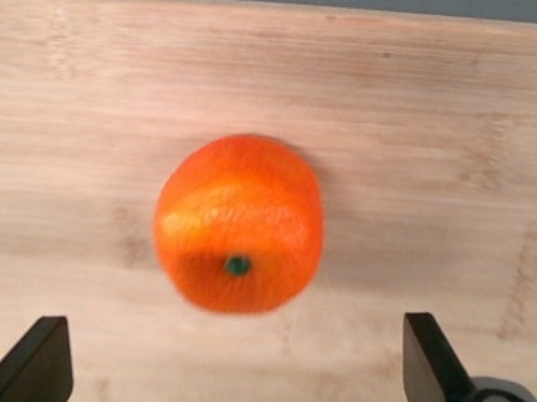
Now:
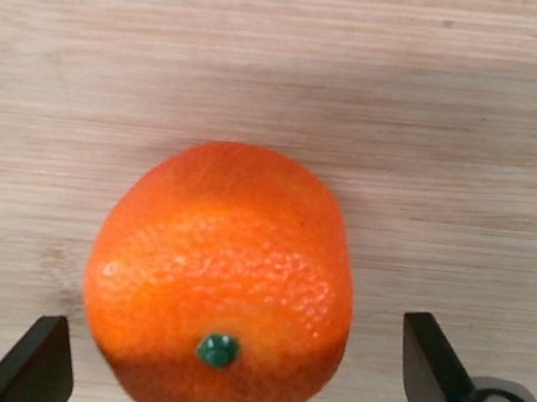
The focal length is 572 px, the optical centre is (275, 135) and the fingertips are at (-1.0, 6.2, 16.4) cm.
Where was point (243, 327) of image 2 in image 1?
[252, 251]
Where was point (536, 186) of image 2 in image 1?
[452, 161]
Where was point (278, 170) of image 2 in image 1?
[274, 154]
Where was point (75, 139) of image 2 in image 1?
[137, 133]
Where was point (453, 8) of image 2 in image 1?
[390, 44]
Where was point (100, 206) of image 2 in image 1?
[154, 178]
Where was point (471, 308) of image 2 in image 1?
[412, 246]
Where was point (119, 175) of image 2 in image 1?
[167, 157]
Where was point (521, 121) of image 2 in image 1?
[439, 118]
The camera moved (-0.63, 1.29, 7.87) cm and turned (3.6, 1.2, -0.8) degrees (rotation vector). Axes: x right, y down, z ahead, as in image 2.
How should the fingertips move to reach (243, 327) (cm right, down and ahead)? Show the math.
Same point in image 1: (252, 251)
Lens distortion: small
With the camera's turn undone = (252, 251) rotated by (-3.6, -1.2, 0.8) degrees = (238, 289)
Parallax in y = 289 - 327 = -38 px
Pixels from centre = 289 - 135 = 154 px
Depth = (focal length * move down - pixels from centre * move ahead) / parallax = (572 * 1.29 - 154 * 7.87) / (-38) = (737.88 - 1211.98) / (-38) = -474.1 / (-38) = 12.5 cm
Right of the camera = (x - centre x) * depth / focal length = (243 - 275) * 12.5 / 572 = -0.7 cm
Down from the camera = (y - centre y) * depth / focal length = (327 - 135) * 12.5 / 572 = 4.2 cm
Offset = (right, down, depth) - fingertips = (-0.7, 4.2, 12.5) - (-1.0, 6.2, 16.4) = (0.3, -2.0, -3.9) cm
Would closing now pinch that exact spot? no
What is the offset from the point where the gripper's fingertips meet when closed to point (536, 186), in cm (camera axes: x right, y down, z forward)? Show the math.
Same point in image 1: (452, 161)
Lens distortion: small
With the camera's turn undone = (452, 161) rotated by (-3.6, -1.2, 0.8) degrees = (439, 199)
Parallax in x = 439 - 536 = -97 px
Pixels from centre = 439 - 275 = 164 px
Depth = (focal length * move right - pixels from centre * move ahead) / parallax = (572 * (-0.63) - 164 * 7.87) / (-97) = (-360.36 - 1290.68) / (-97) = -1651.04 / (-97) = 17.0 cm
Right of the camera = (x - centre x) * depth / focal length = (536 - 275) * 17.0 / 572 = 7.8 cm
Down from the camera = (y - centre y) * depth / focal length = (186 - 135) * 17.0 / 572 = 1.5 cm
Offset = (right, down, depth) - fingertips = (7.8, 1.5, 17.0) - (-1.0, 6.2, 16.4) = (8.8, -4.7, 0.6) cm
Would closing now pinch that exact spot? no
